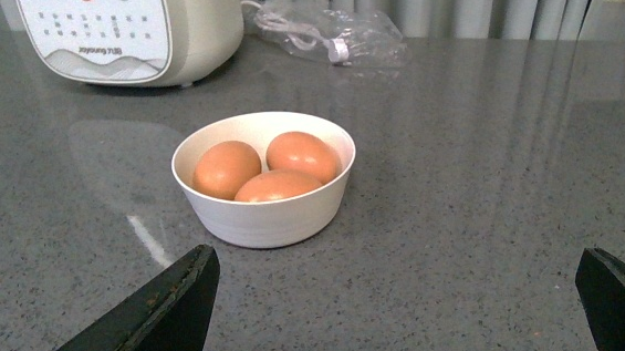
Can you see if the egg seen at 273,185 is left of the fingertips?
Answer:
Yes
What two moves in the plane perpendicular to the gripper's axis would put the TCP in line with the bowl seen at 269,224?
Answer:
Left by 5.8 centimetres, down by 8.9 centimetres
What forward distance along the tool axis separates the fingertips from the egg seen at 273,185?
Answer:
Roughly 14.3 centimetres
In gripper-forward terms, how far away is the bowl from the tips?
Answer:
Roughly 12.6 centimetres
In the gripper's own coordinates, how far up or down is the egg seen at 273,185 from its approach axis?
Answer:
Down by 7.4 centimetres
